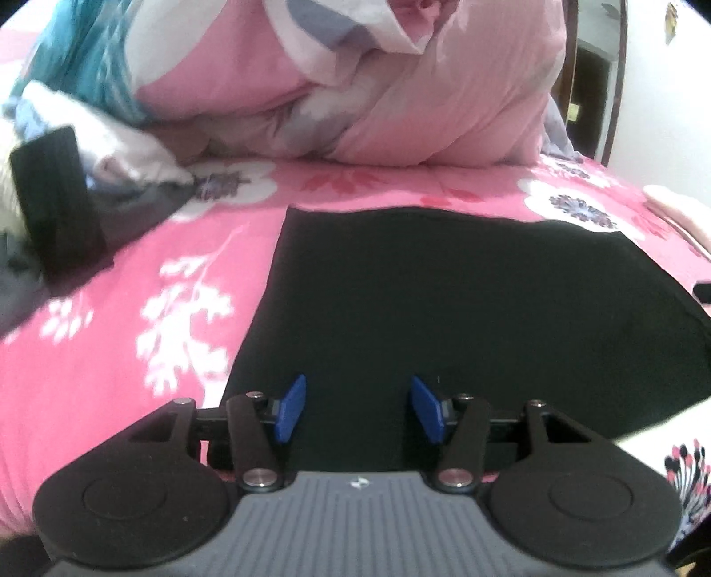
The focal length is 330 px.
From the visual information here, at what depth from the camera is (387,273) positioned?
25.0 cm

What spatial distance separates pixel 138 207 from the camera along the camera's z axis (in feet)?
0.924

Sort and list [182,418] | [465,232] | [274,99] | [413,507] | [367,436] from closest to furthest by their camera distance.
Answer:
[413,507], [182,418], [367,436], [465,232], [274,99]

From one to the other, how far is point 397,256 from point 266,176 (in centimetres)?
29.5

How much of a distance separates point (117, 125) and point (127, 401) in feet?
1.320

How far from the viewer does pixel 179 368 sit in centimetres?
16.6

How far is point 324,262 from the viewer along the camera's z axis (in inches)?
9.95

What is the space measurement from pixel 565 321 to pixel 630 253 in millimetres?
242

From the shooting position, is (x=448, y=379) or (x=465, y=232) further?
(x=465, y=232)

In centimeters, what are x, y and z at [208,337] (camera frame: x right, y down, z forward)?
(-9.0, 2.1, 18.8)

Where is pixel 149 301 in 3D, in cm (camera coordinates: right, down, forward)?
(-15.1, -0.2, 21.0)

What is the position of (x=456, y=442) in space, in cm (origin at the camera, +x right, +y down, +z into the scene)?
(2.4, 3.4, 7.4)

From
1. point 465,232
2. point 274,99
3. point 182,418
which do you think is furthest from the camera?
point 274,99

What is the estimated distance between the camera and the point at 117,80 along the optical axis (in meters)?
0.305

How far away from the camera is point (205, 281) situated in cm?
23.3

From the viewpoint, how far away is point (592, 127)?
6.762 ft

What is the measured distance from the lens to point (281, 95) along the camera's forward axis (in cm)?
39.7

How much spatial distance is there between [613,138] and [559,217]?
6.689ft

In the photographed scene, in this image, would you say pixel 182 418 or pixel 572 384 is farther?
pixel 572 384

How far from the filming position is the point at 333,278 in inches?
9.34

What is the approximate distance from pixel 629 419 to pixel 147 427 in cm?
23.9

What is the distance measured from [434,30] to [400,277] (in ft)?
1.085

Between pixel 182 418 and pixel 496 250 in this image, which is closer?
pixel 182 418
